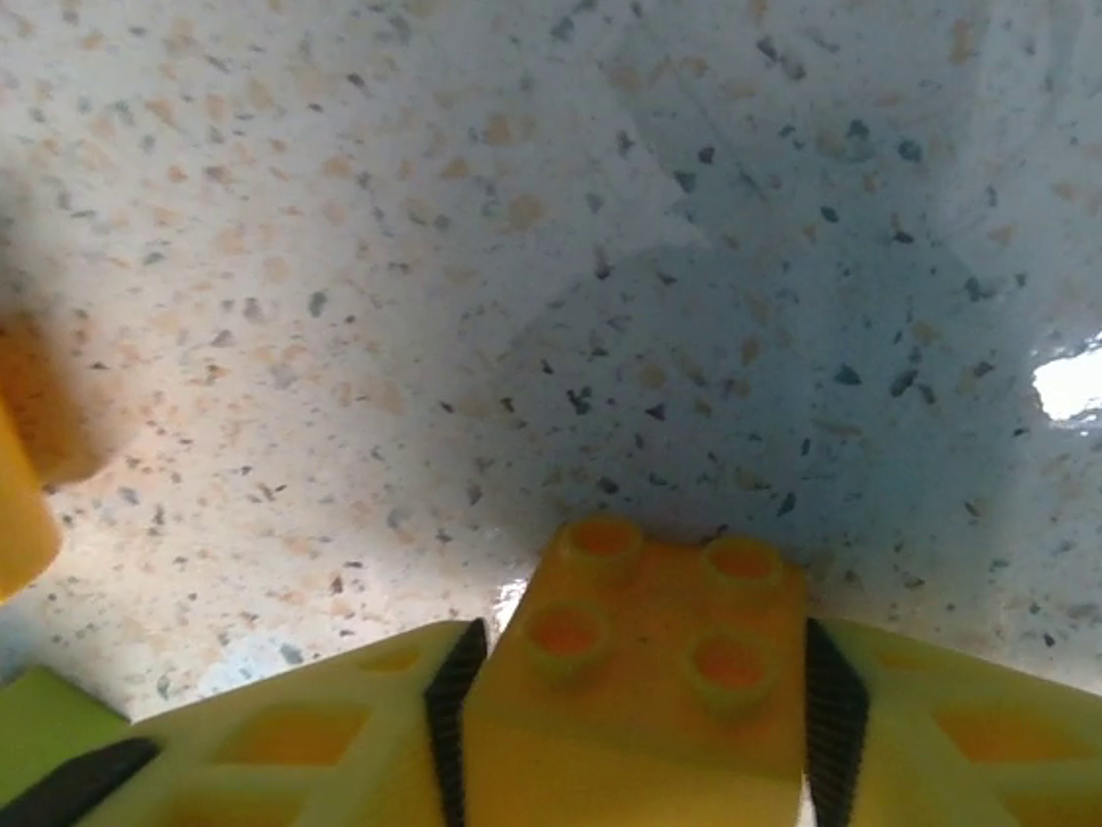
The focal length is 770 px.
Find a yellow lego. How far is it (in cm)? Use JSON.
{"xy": [659, 651], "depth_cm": 7.7}
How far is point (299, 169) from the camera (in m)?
0.088
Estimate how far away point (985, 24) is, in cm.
6.9
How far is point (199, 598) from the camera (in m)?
0.118
